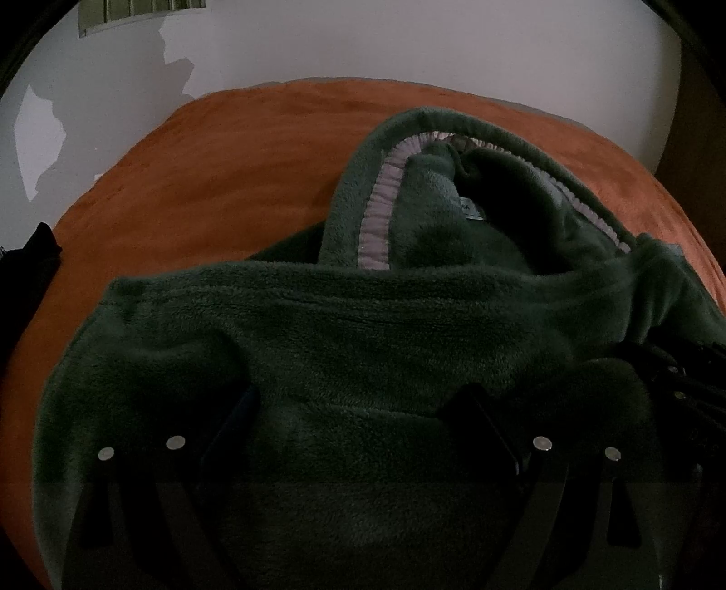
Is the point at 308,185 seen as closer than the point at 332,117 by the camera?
Yes

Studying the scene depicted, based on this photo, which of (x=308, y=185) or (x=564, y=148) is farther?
(x=564, y=148)

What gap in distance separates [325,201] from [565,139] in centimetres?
59.9

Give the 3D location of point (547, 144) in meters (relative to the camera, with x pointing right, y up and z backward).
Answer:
(0.352, 0.304, -0.369)

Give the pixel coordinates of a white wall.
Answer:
(408, 41)

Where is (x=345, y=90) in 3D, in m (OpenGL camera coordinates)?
(-0.033, 0.503, -0.506)

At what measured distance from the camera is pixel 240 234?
8.59 inches

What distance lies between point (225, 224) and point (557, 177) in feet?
1.04

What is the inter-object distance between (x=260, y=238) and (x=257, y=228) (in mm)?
14

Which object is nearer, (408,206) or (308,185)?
(408,206)

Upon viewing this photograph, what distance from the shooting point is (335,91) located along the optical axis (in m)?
0.50

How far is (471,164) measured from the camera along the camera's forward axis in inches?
8.38

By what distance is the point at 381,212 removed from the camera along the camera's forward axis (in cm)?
16.4

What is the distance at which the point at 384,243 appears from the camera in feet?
0.50

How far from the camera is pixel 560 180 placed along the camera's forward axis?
7.73 inches

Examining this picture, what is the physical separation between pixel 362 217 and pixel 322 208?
0.08 meters

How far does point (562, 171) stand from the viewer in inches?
7.63

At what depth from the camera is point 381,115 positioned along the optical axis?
39.3 cm
